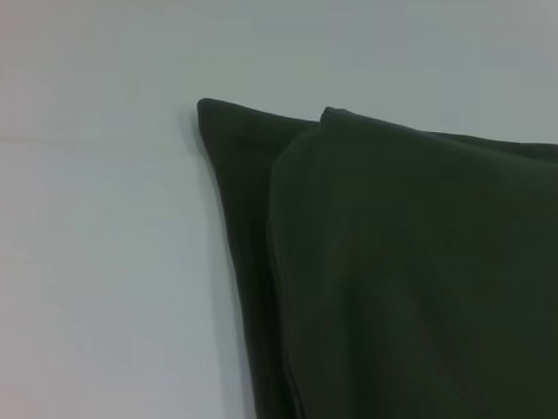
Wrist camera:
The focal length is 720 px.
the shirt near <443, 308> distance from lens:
28.0 centimeters
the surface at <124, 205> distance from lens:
27.5 centimeters
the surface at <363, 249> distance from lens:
29.0 centimeters
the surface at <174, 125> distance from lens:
31.8 centimeters
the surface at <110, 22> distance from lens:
36.0 centimeters
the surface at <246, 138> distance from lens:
31.8 centimeters
